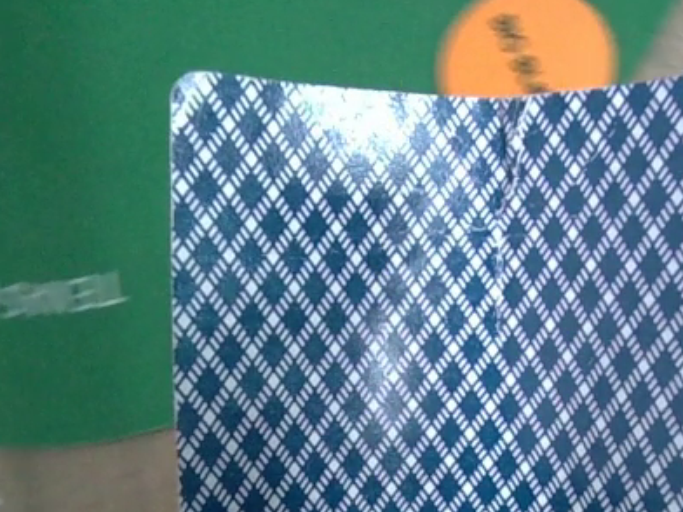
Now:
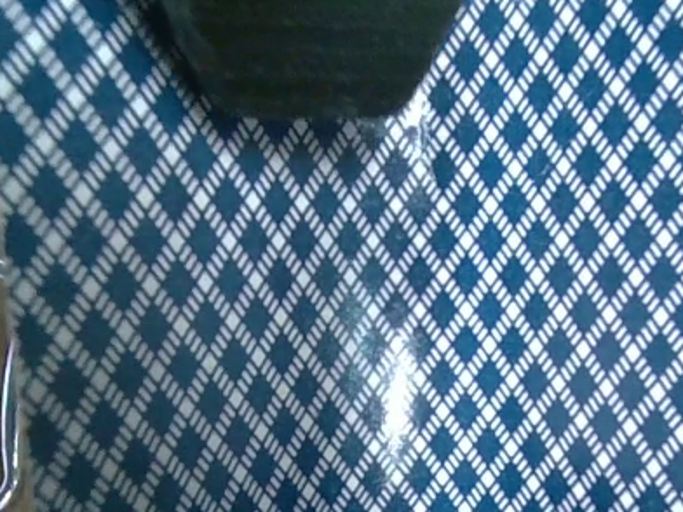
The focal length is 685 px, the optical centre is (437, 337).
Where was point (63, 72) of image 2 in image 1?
moved
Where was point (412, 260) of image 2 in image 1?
moved
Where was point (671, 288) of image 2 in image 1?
moved
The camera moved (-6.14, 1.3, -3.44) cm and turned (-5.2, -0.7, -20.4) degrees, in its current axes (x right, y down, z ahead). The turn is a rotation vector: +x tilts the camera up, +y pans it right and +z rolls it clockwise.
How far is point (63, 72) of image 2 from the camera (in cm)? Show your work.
In image 1: it moved, so can't triangulate
Estimated depth ~ 4.6 cm
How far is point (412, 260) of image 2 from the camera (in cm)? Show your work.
In image 1: it moved, so can't triangulate
Estimated depth ~ 5.6 cm
